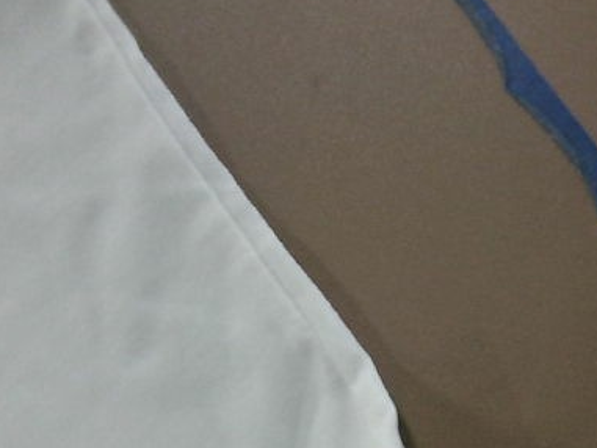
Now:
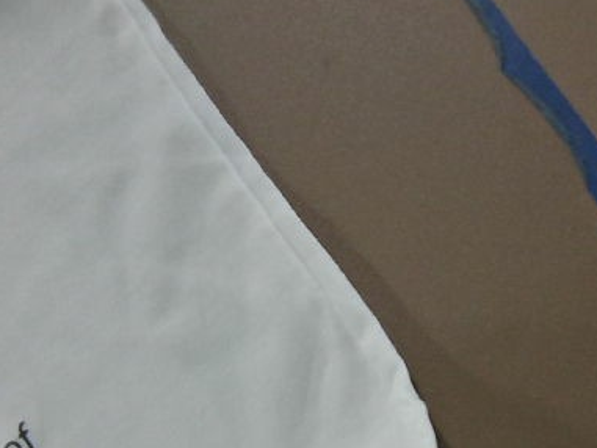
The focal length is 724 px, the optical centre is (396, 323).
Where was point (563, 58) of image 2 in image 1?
[573, 76]
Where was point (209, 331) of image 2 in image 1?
[188, 373]
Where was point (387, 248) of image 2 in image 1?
[382, 283]
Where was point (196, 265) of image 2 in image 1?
[175, 301]
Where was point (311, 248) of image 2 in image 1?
[298, 283]
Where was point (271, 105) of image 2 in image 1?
[257, 128]
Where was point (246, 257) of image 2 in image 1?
[229, 293]
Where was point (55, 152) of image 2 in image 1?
[26, 179]
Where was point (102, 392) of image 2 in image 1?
[73, 438]
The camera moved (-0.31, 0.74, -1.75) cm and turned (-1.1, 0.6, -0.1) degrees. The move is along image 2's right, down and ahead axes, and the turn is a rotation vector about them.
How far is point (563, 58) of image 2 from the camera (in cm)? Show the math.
Match in image 1: (573, 76)
Lens distortion: small
Corrected for the turn = (573, 76) rotated by (1.1, -0.6, 0.1) degrees = (567, 61)
Disparity in x = 567 − 563 = 4 px, too small to triangulate
Estimated depth ≈ 20.0 cm
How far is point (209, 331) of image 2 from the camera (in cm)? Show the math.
Match in image 1: (188, 373)
Lens distortion: small
Corrected for the turn = (188, 373) rotated by (1.1, -0.6, 0.1) degrees = (180, 359)
Disparity in x = 180 − 209 = -29 px
Pixels from centre = 180 − 396 = -216 px
Depth = (focal length × move right − pixels from centre × move ahead) / disparity = (724 × (-0.31) − (-216) × (-1.75)) / (-29) = (-224.44 − 378) / (-29) = -602.44 / (-29) = 20.8 cm
